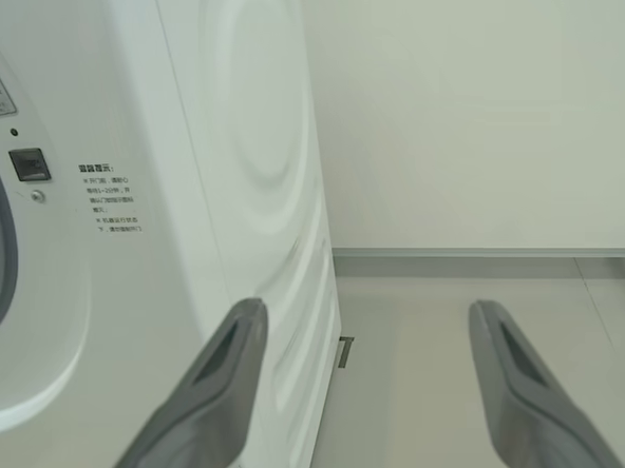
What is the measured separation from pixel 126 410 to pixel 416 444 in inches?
16.02

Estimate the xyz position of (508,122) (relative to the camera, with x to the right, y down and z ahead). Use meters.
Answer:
(0.317, -0.181, 0.855)

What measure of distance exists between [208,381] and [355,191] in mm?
882

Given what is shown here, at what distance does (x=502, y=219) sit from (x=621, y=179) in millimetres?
203

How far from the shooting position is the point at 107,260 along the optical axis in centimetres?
33.8

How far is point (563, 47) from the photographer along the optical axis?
31.34 inches

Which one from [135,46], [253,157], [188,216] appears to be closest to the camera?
[135,46]

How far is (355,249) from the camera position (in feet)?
3.30

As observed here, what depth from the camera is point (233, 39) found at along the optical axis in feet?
1.42

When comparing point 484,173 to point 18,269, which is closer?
point 18,269

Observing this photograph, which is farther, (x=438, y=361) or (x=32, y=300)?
(x=438, y=361)

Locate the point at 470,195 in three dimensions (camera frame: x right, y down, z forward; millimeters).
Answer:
(277, -69, 918)

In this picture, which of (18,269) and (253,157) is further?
(253,157)

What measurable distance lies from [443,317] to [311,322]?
34.9 cm

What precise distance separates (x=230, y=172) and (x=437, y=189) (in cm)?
58.4

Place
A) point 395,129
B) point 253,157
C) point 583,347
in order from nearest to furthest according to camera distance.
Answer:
point 253,157 → point 583,347 → point 395,129

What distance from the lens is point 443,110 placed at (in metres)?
0.87

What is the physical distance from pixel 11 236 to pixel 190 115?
0.15 m

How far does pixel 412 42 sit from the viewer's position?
83.7 cm

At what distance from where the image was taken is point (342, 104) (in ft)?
2.95

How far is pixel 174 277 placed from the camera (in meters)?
0.34

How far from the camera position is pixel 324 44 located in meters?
0.87

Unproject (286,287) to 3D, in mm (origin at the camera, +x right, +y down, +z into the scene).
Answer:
(-30, 57, 552)
